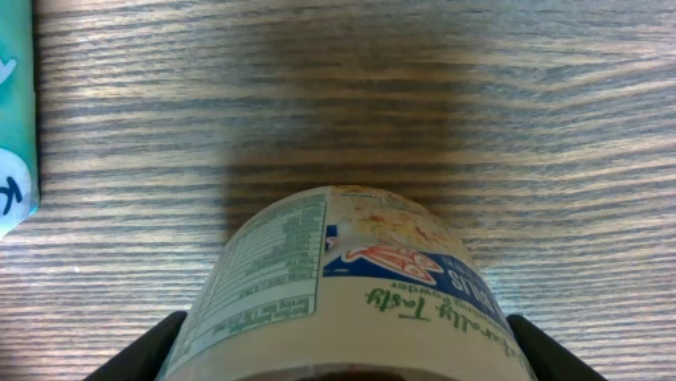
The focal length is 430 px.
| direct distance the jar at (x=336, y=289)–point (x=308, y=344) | 1.1 cm |
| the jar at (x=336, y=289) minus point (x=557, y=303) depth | -4.9 cm |
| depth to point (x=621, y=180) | 9.9 cm |
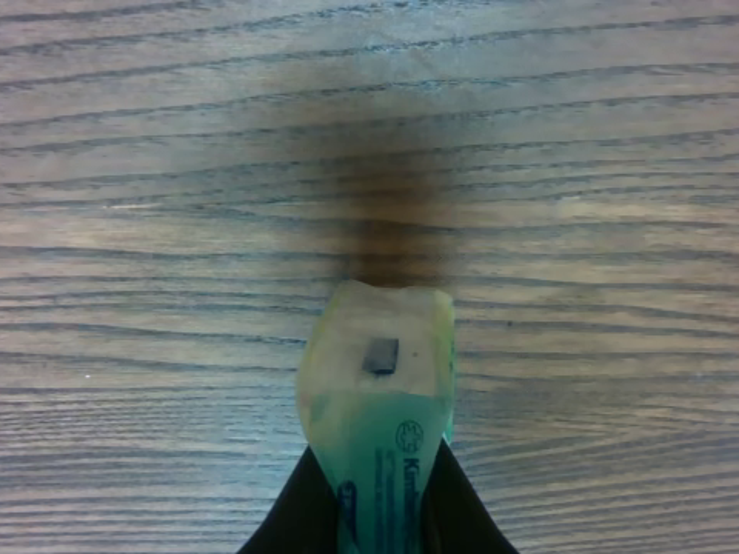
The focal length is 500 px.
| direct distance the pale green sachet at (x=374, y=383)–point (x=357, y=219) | 6.7 cm |
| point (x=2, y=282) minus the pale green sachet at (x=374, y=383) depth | 6.5 cm |
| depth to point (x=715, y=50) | 12.0 cm |
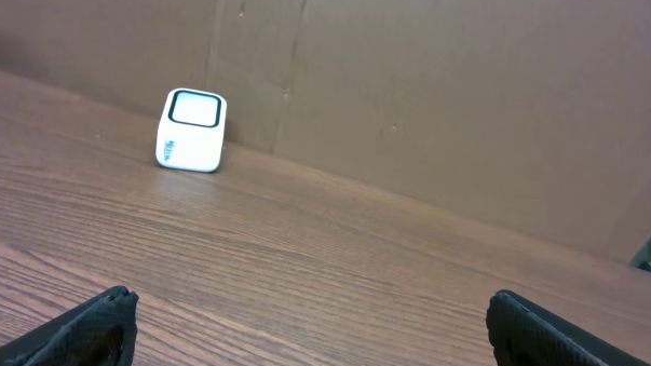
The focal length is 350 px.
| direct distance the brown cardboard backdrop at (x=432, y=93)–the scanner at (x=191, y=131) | 37.6 cm |
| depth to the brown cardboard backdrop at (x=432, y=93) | 56.3 cm |
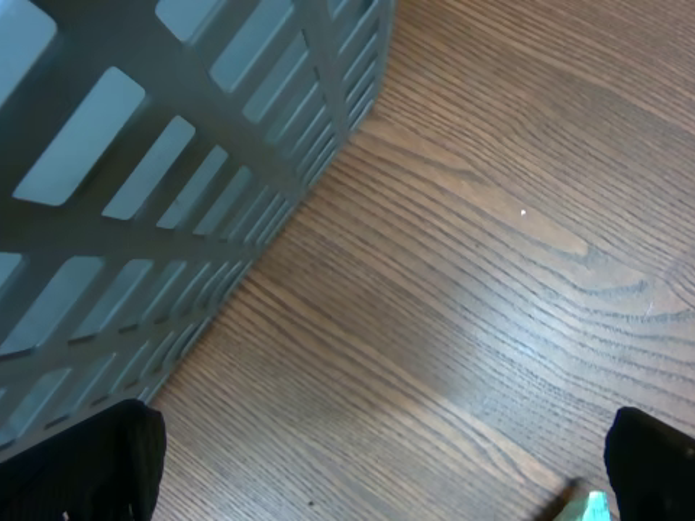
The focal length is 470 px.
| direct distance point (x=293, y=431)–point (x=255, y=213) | 13.9 cm |
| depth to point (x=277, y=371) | 28.9 cm |
